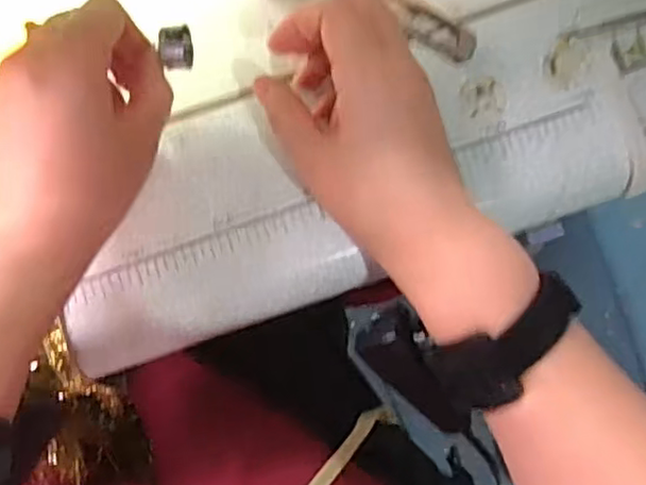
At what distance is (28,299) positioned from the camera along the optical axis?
0.272 metres

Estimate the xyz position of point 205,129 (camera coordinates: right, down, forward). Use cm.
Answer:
(-6.3, -6.1, 37.2)

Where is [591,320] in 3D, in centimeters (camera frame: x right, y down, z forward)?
(40.5, 11.9, 107.1)

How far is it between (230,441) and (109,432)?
0.431ft

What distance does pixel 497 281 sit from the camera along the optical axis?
31.0 cm

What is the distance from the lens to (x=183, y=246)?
1.185 feet

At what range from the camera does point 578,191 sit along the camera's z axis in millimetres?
380

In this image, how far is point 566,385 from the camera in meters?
0.311

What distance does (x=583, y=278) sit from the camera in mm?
1055

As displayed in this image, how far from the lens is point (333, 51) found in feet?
1.035

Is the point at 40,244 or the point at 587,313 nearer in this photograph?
the point at 40,244

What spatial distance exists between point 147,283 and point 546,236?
2.647 ft

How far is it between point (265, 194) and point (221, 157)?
0.031 m

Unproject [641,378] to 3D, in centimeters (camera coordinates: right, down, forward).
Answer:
(48.0, 20.6, 107.0)

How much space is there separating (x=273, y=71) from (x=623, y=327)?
0.856 m

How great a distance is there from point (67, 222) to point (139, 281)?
0.083 m

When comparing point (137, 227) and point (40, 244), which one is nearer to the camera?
point (40, 244)

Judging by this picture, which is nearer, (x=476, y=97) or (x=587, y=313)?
(x=476, y=97)

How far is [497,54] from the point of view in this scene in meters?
0.383

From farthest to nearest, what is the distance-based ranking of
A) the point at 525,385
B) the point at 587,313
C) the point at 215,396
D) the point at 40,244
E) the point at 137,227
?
the point at 587,313, the point at 215,396, the point at 137,227, the point at 525,385, the point at 40,244

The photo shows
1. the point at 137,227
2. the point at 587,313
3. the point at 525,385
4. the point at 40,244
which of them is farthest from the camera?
the point at 587,313

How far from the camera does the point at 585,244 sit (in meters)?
1.048

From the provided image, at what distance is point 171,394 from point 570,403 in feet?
0.839
